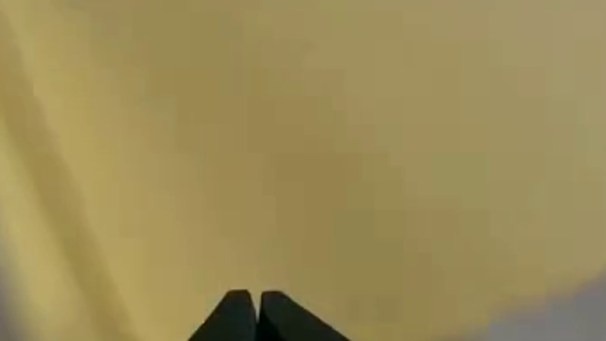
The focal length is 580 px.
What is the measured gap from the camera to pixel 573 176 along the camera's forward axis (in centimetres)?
15.2

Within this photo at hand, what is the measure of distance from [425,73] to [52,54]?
4.15 inches

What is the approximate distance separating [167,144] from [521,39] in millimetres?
94

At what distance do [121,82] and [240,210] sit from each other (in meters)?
0.051

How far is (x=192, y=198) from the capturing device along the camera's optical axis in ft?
0.518

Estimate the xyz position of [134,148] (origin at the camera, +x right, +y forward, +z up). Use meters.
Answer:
(-0.048, 0.160, 0.006)

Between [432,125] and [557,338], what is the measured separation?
0.060 metres

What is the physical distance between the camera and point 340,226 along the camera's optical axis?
0.506 feet

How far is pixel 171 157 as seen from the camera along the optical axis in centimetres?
15.9

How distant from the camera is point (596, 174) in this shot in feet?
0.496

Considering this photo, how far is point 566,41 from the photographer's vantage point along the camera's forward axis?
0.155 metres

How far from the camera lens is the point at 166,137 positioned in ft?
0.525

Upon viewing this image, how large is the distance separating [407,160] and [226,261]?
2.14 inches

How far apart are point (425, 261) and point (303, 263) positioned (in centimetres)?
3.1

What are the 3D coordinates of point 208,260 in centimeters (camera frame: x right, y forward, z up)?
(-2.6, 15.6, -2.5)

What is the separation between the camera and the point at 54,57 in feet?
0.540

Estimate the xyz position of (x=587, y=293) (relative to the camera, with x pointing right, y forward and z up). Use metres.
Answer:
(0.067, 0.148, -0.030)

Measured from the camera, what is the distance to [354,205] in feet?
0.507
